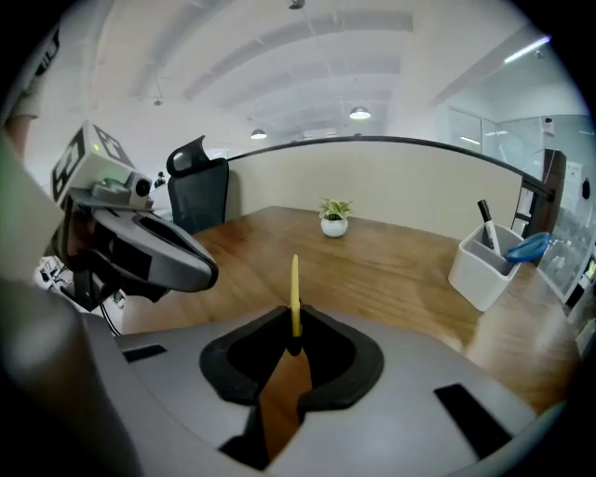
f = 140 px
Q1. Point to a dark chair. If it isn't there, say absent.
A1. [198, 191]

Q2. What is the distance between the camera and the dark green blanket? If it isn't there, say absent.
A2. absent

